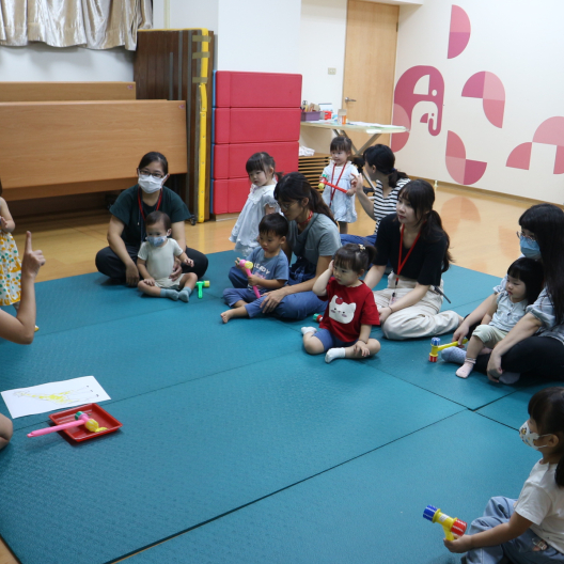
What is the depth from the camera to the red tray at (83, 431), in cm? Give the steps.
Edges: (60, 435), (117, 420)
Actual span parallel to the image plane ≈ 24.8 cm
Span in the image = sqrt((117 - 60)^2 + (435 - 420)^2) = 59 px
Focal length ≈ 710 px
Depth = focal length * actual span / span in the image = 710 * 24.8 / 59 = 298.4 cm
